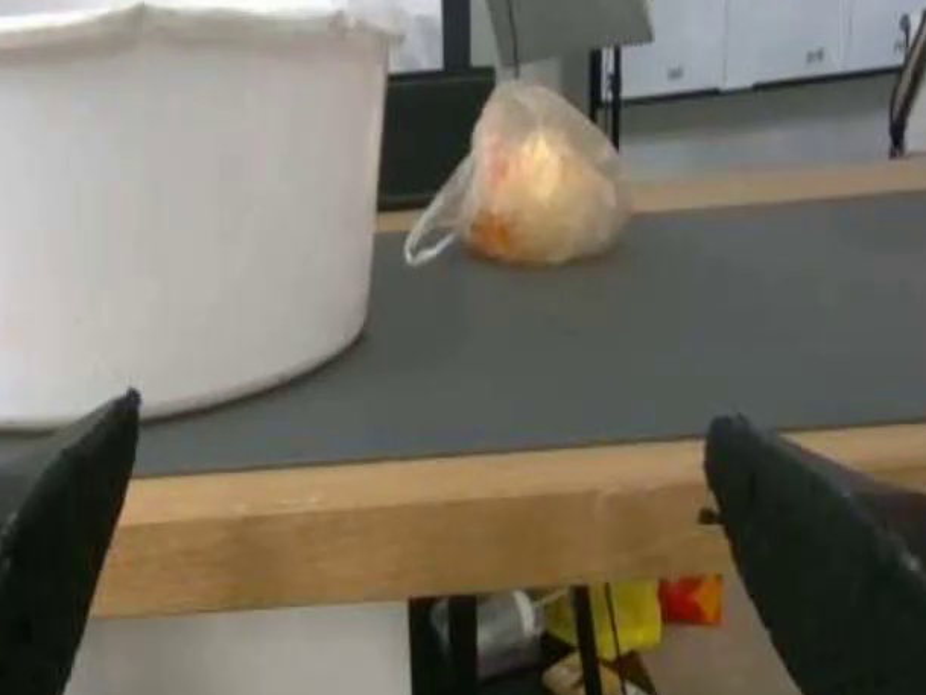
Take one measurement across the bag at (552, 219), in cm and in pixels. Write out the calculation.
Actual size: about 9.2 cm
Edge pixels: (460, 165), (604, 250)
Size in pixels = sqrt((604 - 460)^2 + (250 - 165)^2) = 167 px
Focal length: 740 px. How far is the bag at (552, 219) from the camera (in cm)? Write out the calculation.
Distance = focal length * actual size / size in pixels = 740 * 9.2 / 167 = 40.8 cm
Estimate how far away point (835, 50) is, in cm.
260.8
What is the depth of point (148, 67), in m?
0.21
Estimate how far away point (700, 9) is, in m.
2.58
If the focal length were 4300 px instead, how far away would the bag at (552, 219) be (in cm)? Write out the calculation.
Distance = focal length * actual size / size in pixels = 4300 * 9.2 / 167 = 236.9 cm
